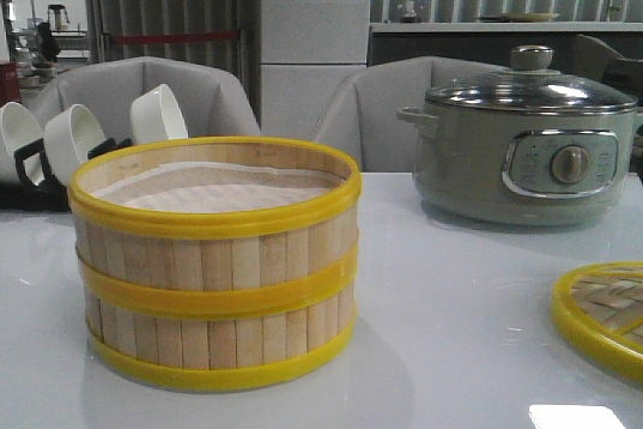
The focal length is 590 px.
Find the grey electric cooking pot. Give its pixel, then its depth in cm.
(523, 144), 63.3 cm
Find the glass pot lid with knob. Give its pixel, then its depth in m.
(531, 82), 0.701 m
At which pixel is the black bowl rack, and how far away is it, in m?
(46, 197), 0.767 m
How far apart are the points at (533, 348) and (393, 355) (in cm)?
11.0
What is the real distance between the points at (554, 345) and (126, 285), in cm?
32.8
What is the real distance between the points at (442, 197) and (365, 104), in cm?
44.7
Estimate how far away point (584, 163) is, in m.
0.63
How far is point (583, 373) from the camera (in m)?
0.42
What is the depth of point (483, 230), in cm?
70.6
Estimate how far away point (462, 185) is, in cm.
68.3
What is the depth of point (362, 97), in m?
1.09
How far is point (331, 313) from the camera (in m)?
0.42
